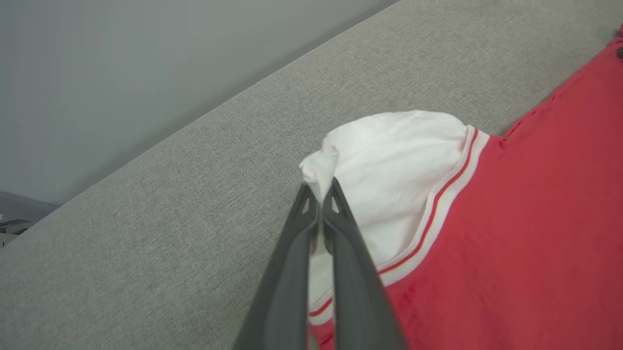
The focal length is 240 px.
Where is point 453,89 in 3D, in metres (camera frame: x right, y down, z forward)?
(0.123, -0.067, 0.205)

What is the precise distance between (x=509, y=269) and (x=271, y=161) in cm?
17.4

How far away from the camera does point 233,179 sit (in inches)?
7.29

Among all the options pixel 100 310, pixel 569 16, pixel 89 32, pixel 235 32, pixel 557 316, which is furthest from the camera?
pixel 235 32

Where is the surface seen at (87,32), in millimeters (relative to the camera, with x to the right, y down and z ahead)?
(-273, -162, 273)

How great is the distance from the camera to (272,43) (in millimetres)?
429

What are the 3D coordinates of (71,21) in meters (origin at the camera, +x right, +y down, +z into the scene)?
(-0.279, -0.166, 0.255)

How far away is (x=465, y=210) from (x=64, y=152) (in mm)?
557

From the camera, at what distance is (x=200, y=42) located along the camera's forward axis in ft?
1.180

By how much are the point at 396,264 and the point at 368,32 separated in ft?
0.795

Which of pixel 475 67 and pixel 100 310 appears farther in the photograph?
pixel 475 67

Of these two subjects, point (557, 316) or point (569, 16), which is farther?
point (569, 16)

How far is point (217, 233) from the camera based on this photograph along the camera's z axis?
6.56 inches

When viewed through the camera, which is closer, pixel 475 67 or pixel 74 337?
pixel 74 337

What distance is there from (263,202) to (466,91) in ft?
0.636

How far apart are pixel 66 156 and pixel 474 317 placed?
57.4 cm

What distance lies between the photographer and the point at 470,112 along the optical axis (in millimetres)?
193

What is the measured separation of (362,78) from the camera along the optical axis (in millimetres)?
223

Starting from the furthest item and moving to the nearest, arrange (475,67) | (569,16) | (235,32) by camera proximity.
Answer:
(235,32), (569,16), (475,67)

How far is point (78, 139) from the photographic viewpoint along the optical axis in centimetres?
37.1

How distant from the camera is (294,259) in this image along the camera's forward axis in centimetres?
6.5

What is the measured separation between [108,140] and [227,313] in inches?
16.60

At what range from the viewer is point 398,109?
0.200 metres
